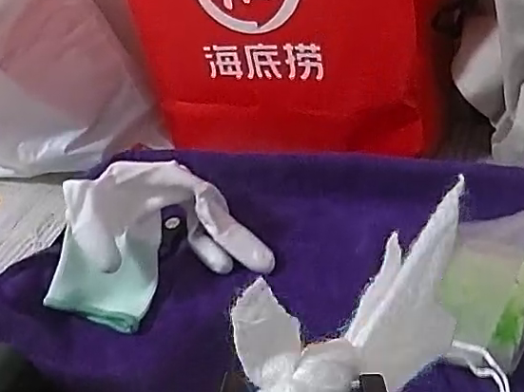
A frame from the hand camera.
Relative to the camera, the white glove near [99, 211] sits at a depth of 12.6 inches.
